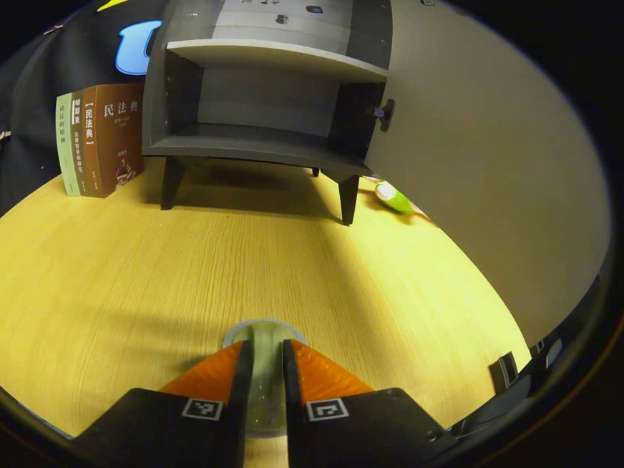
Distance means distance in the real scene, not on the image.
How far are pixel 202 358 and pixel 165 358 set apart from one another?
0.035 metres

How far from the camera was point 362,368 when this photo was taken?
0.633 feet

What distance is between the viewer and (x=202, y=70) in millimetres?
358

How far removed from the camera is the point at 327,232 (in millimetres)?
386

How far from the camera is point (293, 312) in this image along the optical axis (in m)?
0.234

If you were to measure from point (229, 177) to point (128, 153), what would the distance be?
0.245m

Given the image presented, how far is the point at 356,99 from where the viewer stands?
379 mm

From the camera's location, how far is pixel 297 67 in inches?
13.52

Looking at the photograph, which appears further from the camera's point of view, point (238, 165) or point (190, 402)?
point (238, 165)

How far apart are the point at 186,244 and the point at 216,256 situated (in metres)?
0.049

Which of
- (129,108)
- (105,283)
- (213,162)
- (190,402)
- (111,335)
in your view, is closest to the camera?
(190,402)

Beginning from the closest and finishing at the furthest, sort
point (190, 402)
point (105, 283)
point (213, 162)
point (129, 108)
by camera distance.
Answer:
point (190, 402) < point (105, 283) < point (129, 108) < point (213, 162)

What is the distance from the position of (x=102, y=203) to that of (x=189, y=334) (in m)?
0.344

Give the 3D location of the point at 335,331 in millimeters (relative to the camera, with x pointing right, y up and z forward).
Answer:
(29, -118, 226)

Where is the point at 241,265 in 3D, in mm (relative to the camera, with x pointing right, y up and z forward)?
(-87, -44, 272)

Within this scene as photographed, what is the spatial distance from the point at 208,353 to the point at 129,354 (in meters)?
0.079

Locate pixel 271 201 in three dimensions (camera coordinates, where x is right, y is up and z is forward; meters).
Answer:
(-0.076, 0.071, 0.426)

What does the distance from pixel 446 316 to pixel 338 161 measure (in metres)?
0.312

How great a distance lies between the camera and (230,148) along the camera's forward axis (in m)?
0.284

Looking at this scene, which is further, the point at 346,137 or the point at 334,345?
the point at 346,137

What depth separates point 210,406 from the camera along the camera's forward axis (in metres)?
0.057

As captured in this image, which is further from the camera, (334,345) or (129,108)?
(129,108)

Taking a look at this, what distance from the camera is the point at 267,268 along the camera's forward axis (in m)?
0.279
